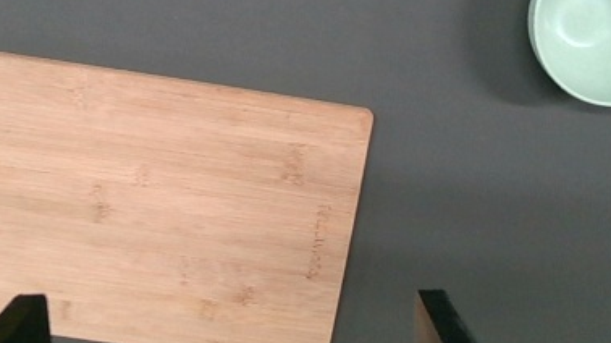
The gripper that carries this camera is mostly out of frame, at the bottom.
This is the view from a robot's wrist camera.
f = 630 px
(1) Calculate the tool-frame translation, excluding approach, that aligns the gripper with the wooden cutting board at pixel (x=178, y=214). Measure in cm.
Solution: left 7.1 cm and down 6.9 cm
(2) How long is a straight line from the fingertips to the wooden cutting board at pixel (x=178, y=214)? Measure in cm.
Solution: approx 37.1 cm
